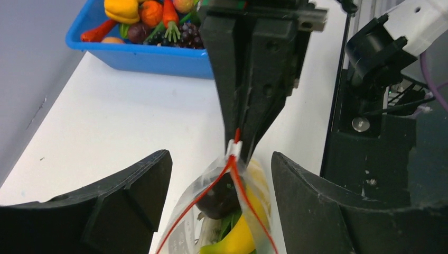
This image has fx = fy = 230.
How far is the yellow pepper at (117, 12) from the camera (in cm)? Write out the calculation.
True size ≈ 8.0 cm
Opposite edges: (105, 12), (138, 12)
Size in pixels = 138 - 105 = 33 px
Depth = focal length × true size / size in pixels = 230 × 8.0 / 33 = 55.8 cm
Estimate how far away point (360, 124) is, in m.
0.426
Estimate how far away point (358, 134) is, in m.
0.423
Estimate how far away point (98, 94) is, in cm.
60.4
